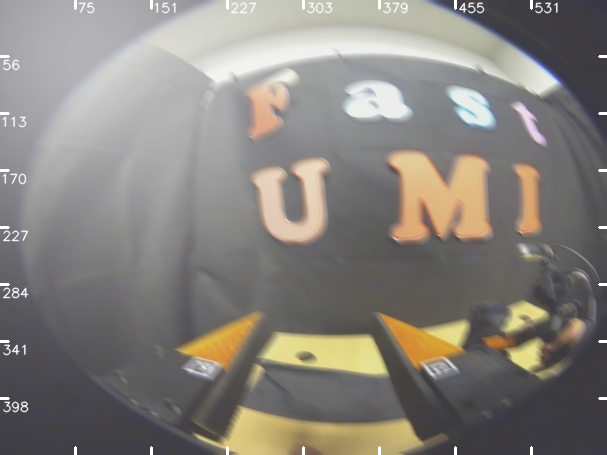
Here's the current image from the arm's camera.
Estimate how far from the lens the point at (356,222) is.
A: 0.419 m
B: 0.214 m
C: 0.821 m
B
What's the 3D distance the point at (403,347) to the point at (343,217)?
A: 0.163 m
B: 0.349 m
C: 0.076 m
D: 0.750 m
A
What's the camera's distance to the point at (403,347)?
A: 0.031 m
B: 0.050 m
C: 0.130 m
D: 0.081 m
D
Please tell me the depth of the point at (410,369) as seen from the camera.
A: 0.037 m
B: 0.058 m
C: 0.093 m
B
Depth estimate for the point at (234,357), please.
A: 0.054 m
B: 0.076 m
B
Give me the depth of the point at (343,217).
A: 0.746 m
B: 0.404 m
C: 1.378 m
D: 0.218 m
D
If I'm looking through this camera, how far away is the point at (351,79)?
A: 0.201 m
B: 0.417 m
A
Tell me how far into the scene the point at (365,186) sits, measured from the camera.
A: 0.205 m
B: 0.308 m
A
